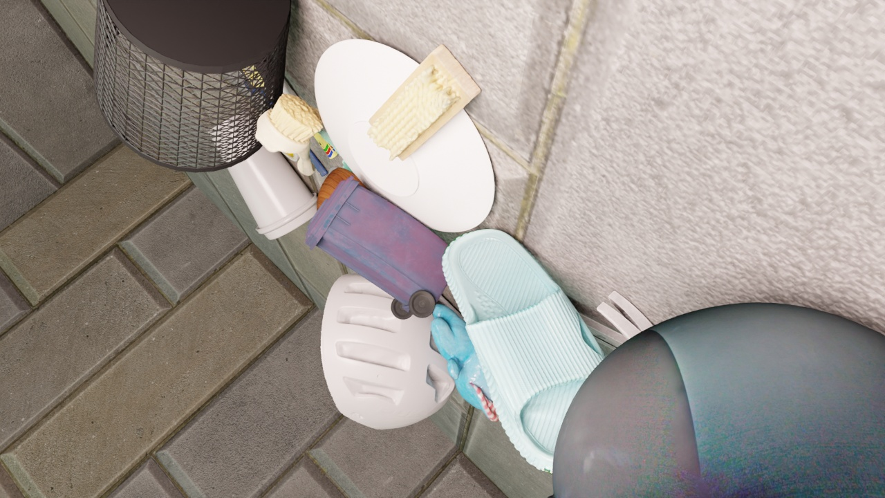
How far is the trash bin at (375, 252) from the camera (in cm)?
71.2
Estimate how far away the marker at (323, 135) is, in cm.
89.0
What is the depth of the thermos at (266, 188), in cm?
117.3
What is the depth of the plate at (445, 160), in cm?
63.8
